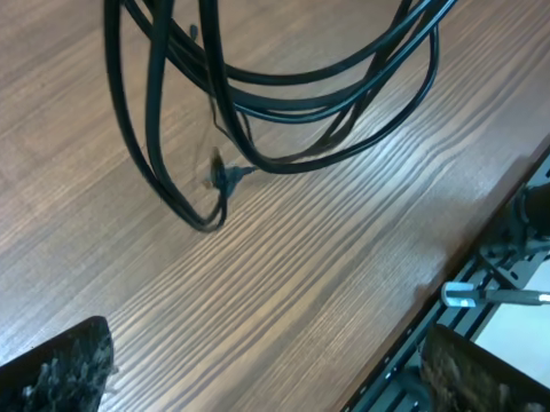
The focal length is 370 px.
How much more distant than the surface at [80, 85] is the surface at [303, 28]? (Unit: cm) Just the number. 7.0
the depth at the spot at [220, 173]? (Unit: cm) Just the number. 42.3
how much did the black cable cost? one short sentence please i can't tell what the cable cost from a photo.
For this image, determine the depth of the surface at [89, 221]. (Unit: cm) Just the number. 38.6
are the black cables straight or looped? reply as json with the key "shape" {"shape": "looped"}
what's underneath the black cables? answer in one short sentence a brown wood-grain surface is underneath the black cables.
